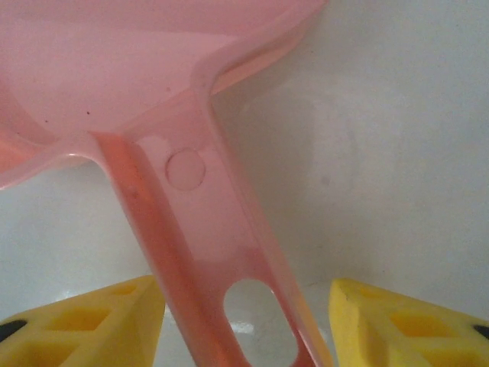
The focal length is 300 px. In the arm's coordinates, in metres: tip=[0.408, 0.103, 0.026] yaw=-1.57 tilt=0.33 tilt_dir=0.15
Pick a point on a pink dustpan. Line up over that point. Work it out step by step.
Pink dustpan: at (109, 82)
Going straight down, the gripper lands at: (248, 277)
Gap right in the picture ~ -0.045 m
Gap up in the picture ~ 0.065 m
Picture right, in the arm's axes = (cos(yaw), sin(yaw)) = (cos(-1.57), sin(-1.57)) = (0.001, -1.000)
Picture up, in the arm's axes = (-sin(yaw), cos(yaw)) = (1.000, 0.001)
Move = gap right * picture right + gap up * picture up = -0.045 * (0.001, -1.000) + 0.065 * (1.000, 0.001) = (0.065, 0.045) m
New position = tip + move = (0.408, 0.103) + (0.065, 0.045) = (0.473, 0.148) m
Length of the move = sqrt(0.065**2 + 0.045**2) = 0.079 m
Lined up already (within 0.02 m)? 0.079 >= 0.02, so no
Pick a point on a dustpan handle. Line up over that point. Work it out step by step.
Dustpan handle: at (206, 238)
Going straight down, the gripper lands at: (248, 277)
Gap right in the picture ~ -0.010 m
Gap up in the picture ~ 0.021 m
Picture right, in the arm's axes = (cos(yaw), sin(yaw)) = (cos(-1.57), sin(-1.57)) = (0.001, -1.000)
Picture up, in the arm's axes = (-sin(yaw), cos(yaw)) = (1.000, 0.001)
Move = gap right * picture right + gap up * picture up = -0.010 * (0.001, -1.000) + 0.021 * (1.000, 0.001) = (0.021, 0.010) m
New position = tip + move = (0.408, 0.103) + (0.021, 0.010) = (0.429, 0.113) m
Length of the move = sqrt(0.021**2 + 0.010**2) = 0.023 m
Lined up already (within 0.02 m)? 0.023 >= 0.02, so no
